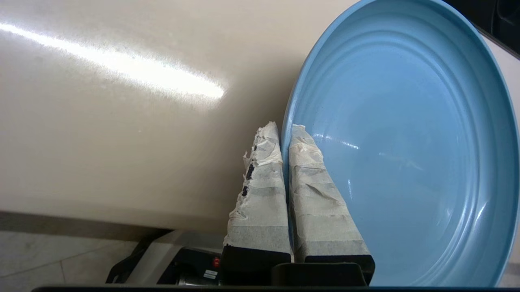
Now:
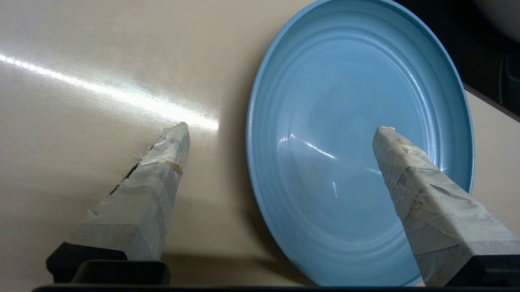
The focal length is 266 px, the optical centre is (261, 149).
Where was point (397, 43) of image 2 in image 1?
out of view
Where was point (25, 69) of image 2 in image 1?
out of view
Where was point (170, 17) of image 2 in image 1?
out of view
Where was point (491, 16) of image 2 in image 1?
out of view
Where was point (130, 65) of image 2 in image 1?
out of view
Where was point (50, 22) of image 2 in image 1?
out of view
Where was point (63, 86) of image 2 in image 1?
out of view
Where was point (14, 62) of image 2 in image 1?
out of view
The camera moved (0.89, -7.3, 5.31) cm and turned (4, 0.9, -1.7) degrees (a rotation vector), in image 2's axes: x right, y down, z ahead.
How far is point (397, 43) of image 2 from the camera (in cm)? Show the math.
In image 1: out of view, so can't triangulate
Depth by eye ≈ 19.2 cm
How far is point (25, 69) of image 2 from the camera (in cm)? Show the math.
In image 1: out of view, so can't triangulate
Depth by eye ≈ 11.5 cm
